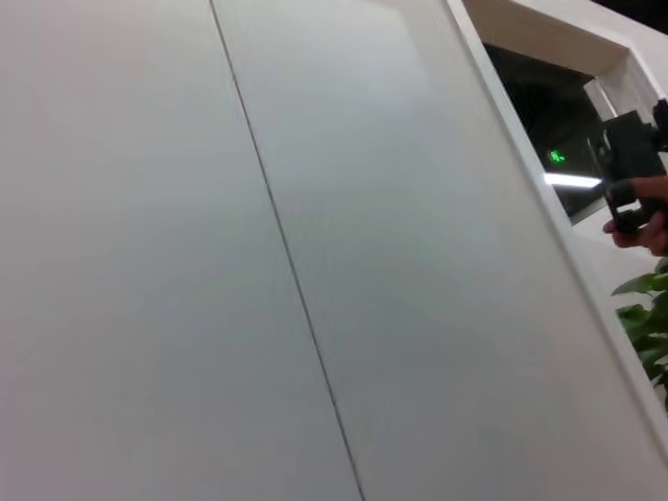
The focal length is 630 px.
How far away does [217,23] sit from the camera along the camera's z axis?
2.971ft

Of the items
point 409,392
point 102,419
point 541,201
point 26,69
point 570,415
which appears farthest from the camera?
point 541,201

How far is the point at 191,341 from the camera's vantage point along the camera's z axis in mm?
659

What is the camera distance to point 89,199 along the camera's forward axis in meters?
0.657

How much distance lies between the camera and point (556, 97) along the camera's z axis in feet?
20.670

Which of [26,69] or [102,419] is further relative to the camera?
[26,69]

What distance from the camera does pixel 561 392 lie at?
1029 millimetres

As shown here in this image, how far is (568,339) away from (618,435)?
0.575 ft

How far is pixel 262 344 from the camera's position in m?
0.711

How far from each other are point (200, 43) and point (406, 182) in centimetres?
37.6

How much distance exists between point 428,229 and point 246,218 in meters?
0.339

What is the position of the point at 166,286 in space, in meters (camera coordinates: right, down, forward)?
(-0.184, 0.037, 0.669)

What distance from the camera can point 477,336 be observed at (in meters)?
0.960

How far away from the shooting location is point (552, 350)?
106.7 centimetres

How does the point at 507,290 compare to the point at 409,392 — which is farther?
the point at 507,290

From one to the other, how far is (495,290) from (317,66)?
463 millimetres

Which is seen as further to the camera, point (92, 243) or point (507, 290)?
point (507, 290)

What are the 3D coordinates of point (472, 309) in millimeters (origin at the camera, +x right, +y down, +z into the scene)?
(203, 89, 980)

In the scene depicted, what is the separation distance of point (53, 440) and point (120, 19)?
1.701 ft

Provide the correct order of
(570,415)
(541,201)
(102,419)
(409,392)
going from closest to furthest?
(102,419) → (409,392) → (570,415) → (541,201)

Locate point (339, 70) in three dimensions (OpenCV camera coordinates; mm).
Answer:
(-2, -298, 1040)

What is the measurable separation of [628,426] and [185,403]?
82.8 centimetres

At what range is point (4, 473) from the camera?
506 mm
